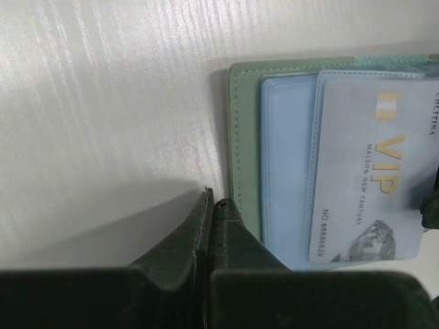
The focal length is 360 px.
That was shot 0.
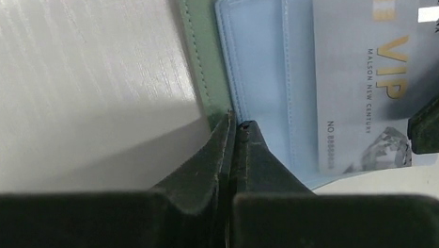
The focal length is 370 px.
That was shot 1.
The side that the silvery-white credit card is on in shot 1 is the right.
